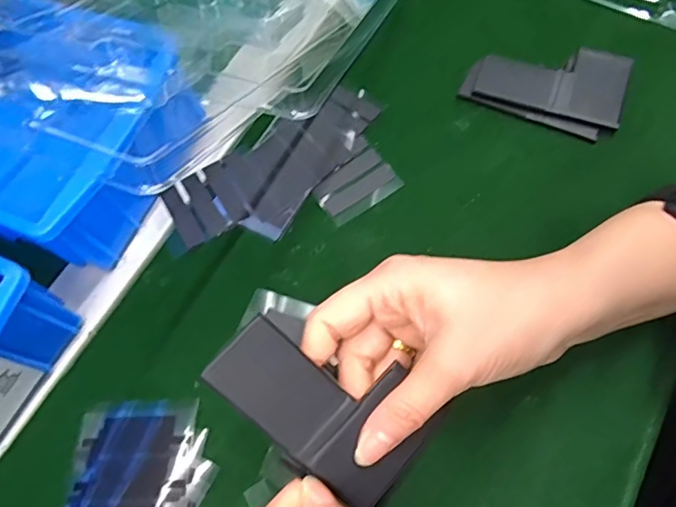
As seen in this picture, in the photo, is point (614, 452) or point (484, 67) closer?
point (614, 452)

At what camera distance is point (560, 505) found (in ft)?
0.806

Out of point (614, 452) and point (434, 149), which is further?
point (434, 149)

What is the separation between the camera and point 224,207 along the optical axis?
13.76 inches

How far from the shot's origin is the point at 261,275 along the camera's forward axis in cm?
32.9

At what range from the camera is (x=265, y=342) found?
0.222 metres

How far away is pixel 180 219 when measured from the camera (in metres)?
0.350

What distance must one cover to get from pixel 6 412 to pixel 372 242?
0.211 m

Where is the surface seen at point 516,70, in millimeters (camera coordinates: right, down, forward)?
(120, -123, 352)

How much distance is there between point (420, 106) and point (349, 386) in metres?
0.208

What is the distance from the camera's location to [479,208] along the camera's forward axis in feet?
1.059

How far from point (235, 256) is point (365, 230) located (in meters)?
0.080

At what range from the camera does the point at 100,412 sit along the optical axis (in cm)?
31.0

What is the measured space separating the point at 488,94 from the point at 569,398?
20.0cm

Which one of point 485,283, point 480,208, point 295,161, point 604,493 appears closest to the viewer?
point 485,283

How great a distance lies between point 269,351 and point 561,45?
32.7 cm

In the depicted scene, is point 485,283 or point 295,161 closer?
point 485,283

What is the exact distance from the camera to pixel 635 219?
0.232 m

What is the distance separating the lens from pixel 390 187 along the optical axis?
337 mm

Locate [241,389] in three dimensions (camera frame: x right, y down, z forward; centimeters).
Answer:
(-3.8, 5.5, 22.0)

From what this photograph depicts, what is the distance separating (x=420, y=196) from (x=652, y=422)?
18.4cm

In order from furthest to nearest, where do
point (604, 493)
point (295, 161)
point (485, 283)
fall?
1. point (295, 161)
2. point (604, 493)
3. point (485, 283)

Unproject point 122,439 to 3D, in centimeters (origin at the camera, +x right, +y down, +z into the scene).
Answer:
(-11.3, 10.0, 30.1)
